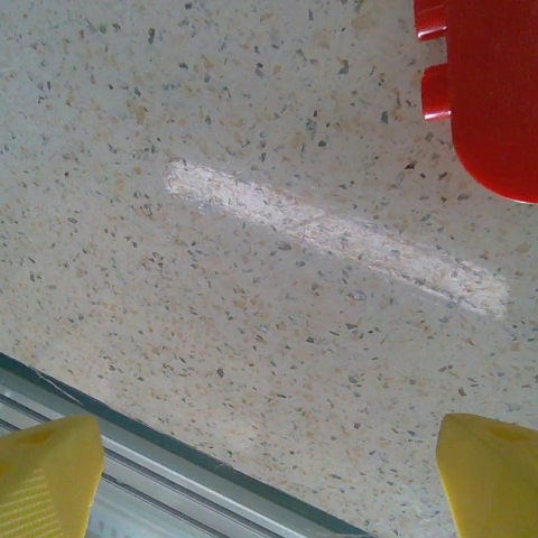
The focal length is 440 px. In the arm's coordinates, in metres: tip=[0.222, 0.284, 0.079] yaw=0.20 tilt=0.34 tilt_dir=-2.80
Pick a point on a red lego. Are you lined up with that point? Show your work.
Red lego: pixel (501, 90)
Going straight down, the gripper lands at: (335, 280)
Gap right in the picture: about 0.035 m
Gap up in the picture: about 0.065 m
Picture right, in the arm's axes = (cos(yaw), sin(yaw)) = (cos(0.20), sin(0.20)) = (0.980, 0.199)
Picture up, in the arm's axes = (-sin(yaw), cos(yaw)) = (-0.199, 0.980)
Move = gap right * picture right + gap up * picture up = 0.035 * (0.980, 0.199) + 0.065 * (-0.199, 0.980) = (0.021, 0.071) m
New position = tip + move = (0.222, 0.284) + (0.021, 0.071) = (0.243, 0.355) m
Distance to move = sqrt(0.021^2 + 0.071^2) = 0.074 m
Lined up (within 0.02 m)? 0.074 >= 0.02, so no
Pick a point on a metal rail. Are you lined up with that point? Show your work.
Metal rail: pixel (36, 392)
Going straight down, the gripper lands at: (335, 280)
Gap right in the picture: about -0.175 m
Gap up in the picture: about -0.115 m
Picture right, in the arm's axes = (cos(yaw), sin(yaw)) = (cos(0.20), sin(0.20)) = (0.980, 0.199)
Picture up, in the arm's axes = (-sin(yaw), cos(yaw)) = (-0.199, 0.980)
Move = gap right * picture right + gap up * picture up = -0.175 * (0.980, 0.199) + (-0.115) * (-0.199, 0.980) = (-0.149, -0.148) m
New position = tip + move = (0.222, 0.284) + (-0.149, -0.148) = (0.073, 0.136) m
Distance to move = sqrt((-0.149)^2 + (-0.148)^2) = 0.210 m
Lined up (within 0.02 m)? 0.210 >= 0.02, so no
